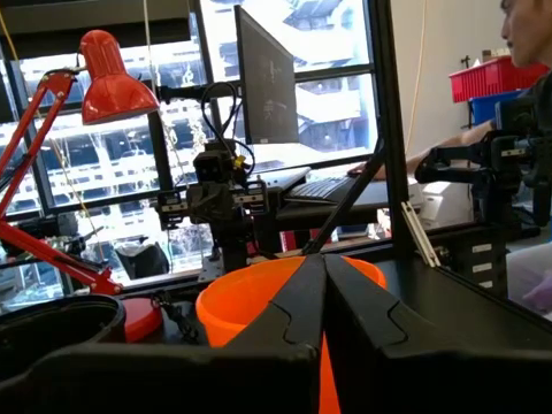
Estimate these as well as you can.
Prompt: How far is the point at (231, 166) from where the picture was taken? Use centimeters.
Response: 62.2 cm.

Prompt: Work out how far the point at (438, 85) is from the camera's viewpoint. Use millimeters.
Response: 3288 mm.

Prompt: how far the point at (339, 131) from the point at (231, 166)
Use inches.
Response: 123.3 in.

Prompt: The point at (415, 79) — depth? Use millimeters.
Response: 3239 mm.

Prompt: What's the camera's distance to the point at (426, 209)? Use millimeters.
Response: 3364 mm.

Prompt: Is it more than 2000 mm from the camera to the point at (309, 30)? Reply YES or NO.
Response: YES.

